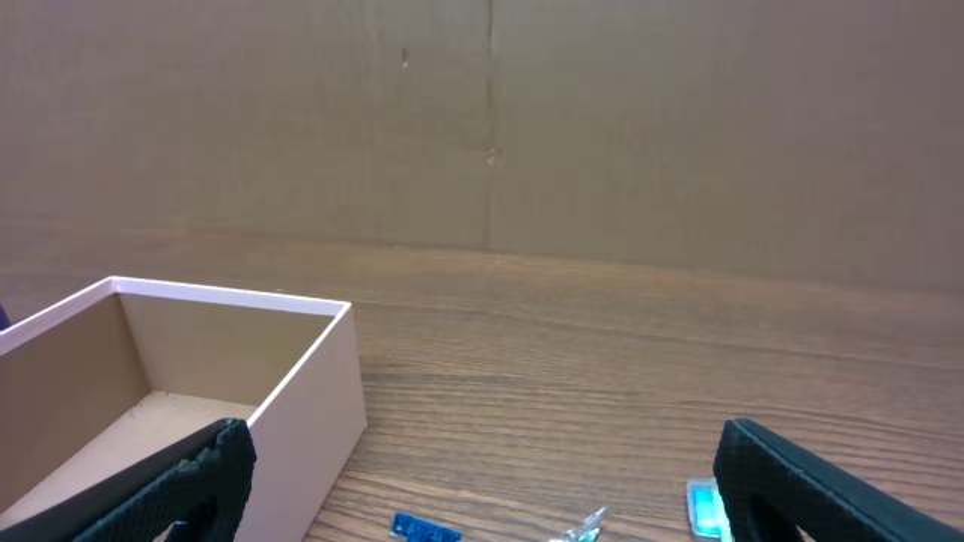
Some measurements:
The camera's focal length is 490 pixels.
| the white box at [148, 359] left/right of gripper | left |
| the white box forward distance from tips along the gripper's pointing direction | 24.1cm |
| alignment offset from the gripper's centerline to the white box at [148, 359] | 25.9cm to the left / 15.0cm down |
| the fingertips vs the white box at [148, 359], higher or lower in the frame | lower |
